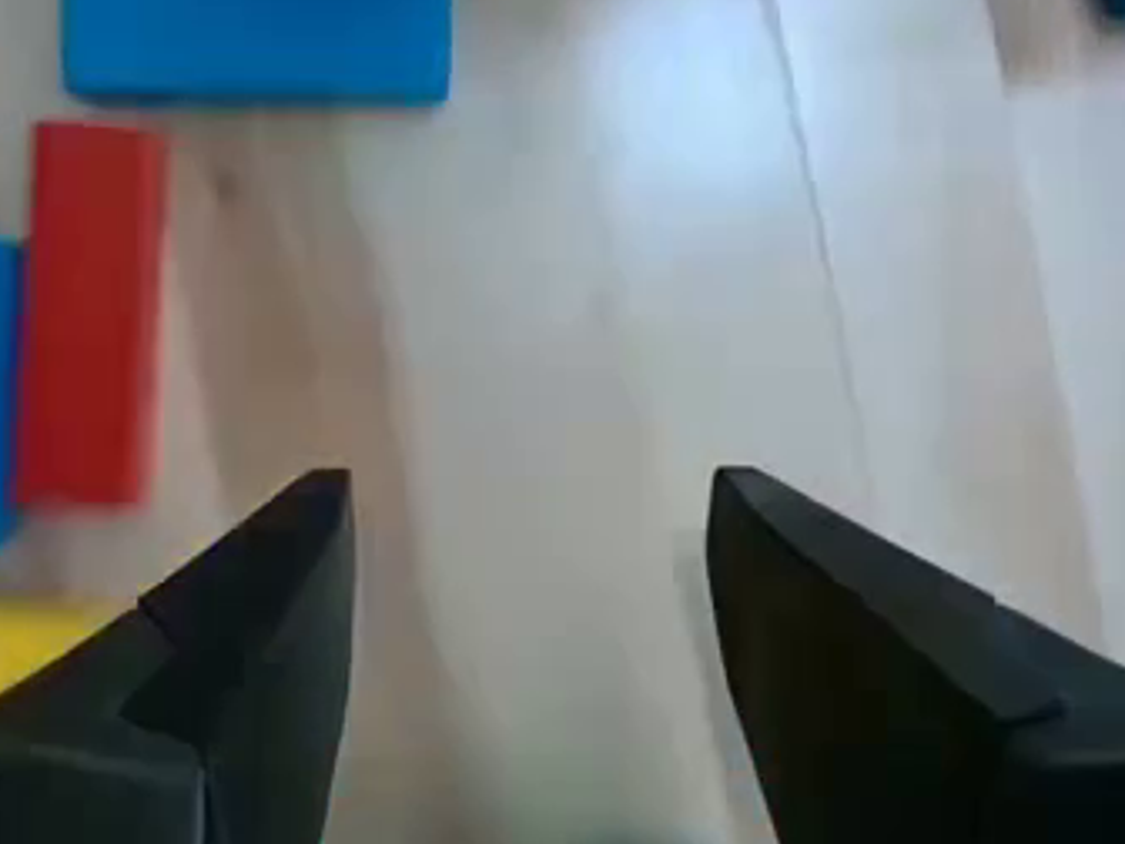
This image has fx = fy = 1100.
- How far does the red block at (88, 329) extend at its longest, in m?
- Looks like 0.071m.
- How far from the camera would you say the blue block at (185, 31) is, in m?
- Roughly 0.205m.
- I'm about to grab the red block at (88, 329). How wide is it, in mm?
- About 24mm.
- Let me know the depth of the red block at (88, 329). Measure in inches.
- Estimated at 8.1in.
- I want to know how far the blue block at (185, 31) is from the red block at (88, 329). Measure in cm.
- Somewhere around 5.9cm.
